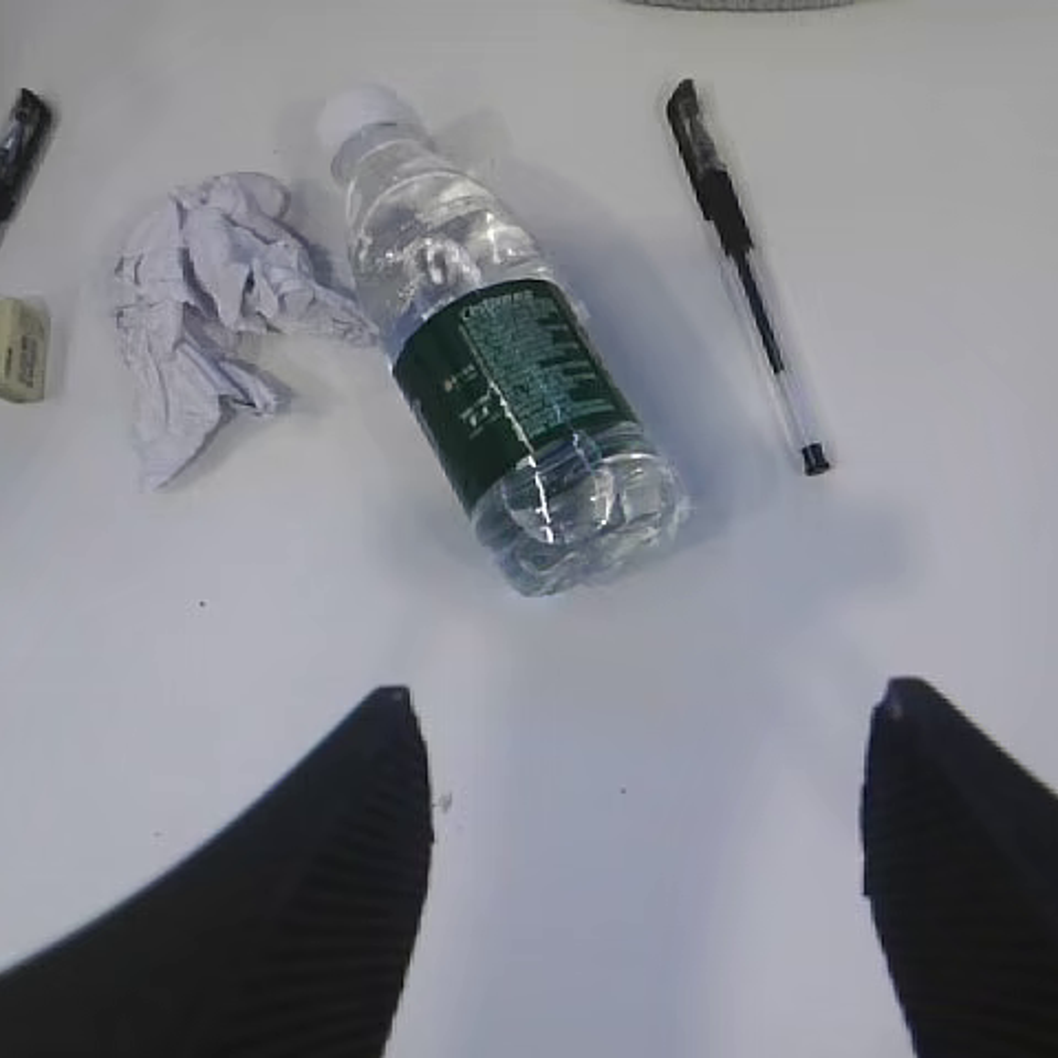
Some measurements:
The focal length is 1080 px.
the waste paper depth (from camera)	367 mm
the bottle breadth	59 mm
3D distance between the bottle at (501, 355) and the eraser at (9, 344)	187 mm
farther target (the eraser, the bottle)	the eraser
